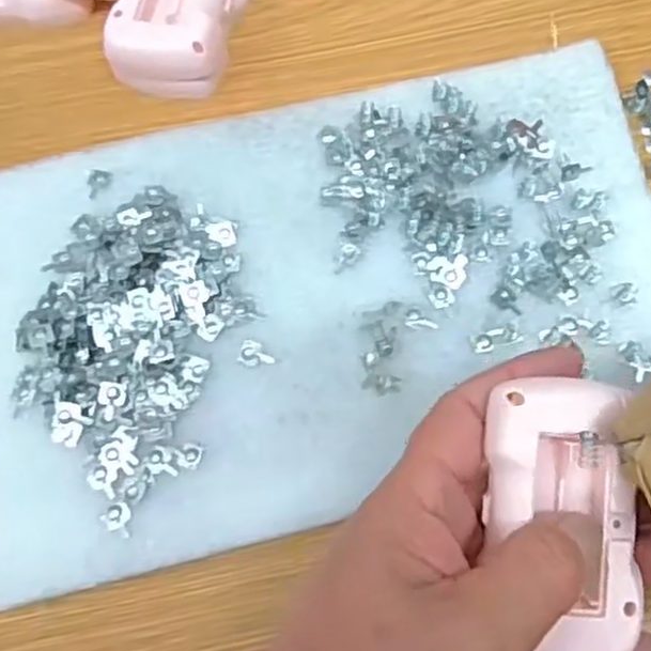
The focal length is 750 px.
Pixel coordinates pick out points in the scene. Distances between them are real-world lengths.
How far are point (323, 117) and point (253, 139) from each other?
0.112 feet

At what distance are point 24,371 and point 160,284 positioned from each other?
0.207 feet

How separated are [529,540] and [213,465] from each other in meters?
0.14

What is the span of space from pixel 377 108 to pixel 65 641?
0.25 m

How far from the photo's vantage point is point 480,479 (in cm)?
24.6

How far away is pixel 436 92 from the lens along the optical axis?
1.134 feet

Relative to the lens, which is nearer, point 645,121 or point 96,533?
point 96,533

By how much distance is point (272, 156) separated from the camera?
0.35 m

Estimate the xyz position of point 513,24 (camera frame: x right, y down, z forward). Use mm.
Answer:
(97, -156, 373)

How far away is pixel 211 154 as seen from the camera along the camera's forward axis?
1.152ft

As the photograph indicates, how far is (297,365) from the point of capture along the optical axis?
1.024ft

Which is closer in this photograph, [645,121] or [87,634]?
[87,634]

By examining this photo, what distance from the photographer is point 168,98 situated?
373 millimetres

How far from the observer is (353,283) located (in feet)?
1.05

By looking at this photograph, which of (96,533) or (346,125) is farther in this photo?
(346,125)

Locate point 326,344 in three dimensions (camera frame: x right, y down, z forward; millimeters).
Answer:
(1, 8, 314)

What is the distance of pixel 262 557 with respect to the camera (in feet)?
0.98

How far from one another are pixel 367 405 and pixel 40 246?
0.522 feet

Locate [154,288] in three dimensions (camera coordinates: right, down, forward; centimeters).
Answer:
(-7.1, -1.6, 32.5)

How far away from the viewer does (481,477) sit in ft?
0.81

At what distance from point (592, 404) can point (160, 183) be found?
0.710ft
